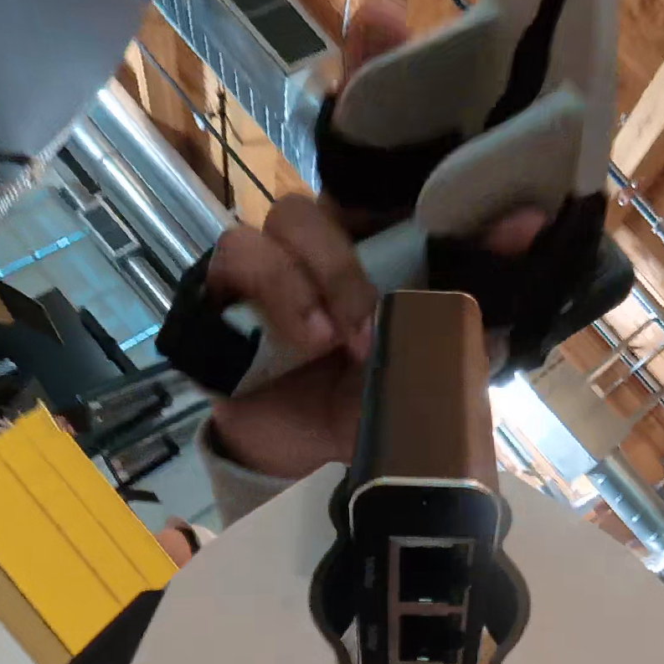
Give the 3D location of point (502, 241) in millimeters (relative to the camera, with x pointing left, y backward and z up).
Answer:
(-51, -205, 24)

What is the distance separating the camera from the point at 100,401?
140.8cm

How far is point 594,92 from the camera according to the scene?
18.1 cm

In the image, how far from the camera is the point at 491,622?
96mm

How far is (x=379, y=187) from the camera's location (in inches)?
8.99

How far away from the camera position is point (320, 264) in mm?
216

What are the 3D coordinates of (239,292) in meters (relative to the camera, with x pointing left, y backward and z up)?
(0.025, -0.220, 0.008)

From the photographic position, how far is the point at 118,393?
1407mm

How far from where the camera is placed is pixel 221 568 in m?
0.095

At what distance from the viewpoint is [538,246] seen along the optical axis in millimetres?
205

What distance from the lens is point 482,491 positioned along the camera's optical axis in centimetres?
9.4

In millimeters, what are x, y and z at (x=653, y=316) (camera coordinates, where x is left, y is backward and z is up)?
(-1602, -3286, 68)
